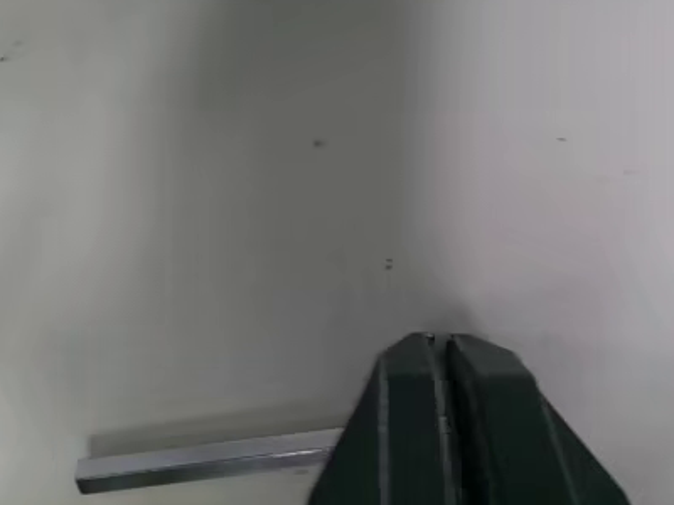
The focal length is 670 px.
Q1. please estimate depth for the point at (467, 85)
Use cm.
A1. Around 10.6 centimetres.

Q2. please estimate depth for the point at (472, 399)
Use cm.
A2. Around 7.2 centimetres.

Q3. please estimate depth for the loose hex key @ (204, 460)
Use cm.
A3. Around 9.6 centimetres.

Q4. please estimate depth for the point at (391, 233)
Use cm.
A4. Around 10.4 centimetres.

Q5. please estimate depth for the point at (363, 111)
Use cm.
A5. Around 10.6 centimetres.

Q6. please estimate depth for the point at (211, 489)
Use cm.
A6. Around 9.5 centimetres.

